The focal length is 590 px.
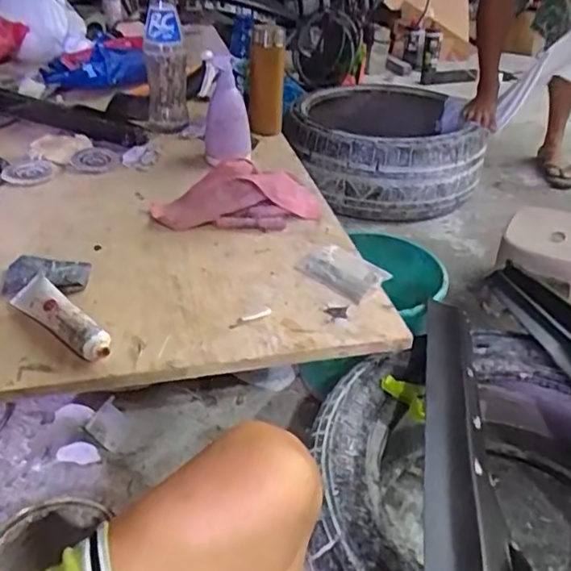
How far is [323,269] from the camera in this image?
82.0 centimetres

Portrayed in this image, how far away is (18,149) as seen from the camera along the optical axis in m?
1.106

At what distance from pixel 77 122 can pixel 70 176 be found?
213mm

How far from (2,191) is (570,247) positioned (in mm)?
1147

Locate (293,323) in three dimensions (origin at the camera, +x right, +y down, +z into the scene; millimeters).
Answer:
(9, 47, 727)

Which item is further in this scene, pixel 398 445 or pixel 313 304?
pixel 398 445

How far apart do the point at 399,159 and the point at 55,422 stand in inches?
43.39

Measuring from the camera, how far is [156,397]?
3.741ft

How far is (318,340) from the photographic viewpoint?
709 mm

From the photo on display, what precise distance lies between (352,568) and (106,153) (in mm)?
832

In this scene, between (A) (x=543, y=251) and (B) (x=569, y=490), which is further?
(A) (x=543, y=251)

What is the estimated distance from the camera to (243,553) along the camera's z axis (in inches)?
17.30

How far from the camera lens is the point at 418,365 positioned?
35.98 inches

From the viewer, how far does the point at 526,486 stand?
3.197ft

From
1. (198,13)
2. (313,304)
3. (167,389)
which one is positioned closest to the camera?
(313,304)

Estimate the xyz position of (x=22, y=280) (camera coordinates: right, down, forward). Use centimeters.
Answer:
(-33.6, -0.7, 75.5)

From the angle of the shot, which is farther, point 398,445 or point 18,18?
point 18,18

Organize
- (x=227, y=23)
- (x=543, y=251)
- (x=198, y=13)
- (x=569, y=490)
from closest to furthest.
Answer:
1. (x=569, y=490)
2. (x=543, y=251)
3. (x=227, y=23)
4. (x=198, y=13)

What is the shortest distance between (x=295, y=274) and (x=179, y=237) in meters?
0.197

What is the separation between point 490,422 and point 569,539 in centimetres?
23.3

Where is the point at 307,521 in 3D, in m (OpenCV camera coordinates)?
(0.018, 0.189, 0.475)

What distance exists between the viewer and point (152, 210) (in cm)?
93.9

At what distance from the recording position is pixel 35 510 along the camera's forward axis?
28.35 inches
